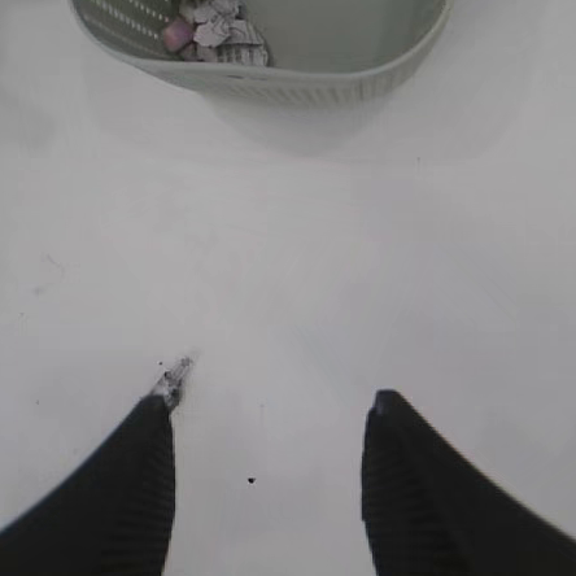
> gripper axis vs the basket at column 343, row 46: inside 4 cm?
no
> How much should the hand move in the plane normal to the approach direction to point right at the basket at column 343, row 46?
right by 4.4 cm, then up by 4.6 cm
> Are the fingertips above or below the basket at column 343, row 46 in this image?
below
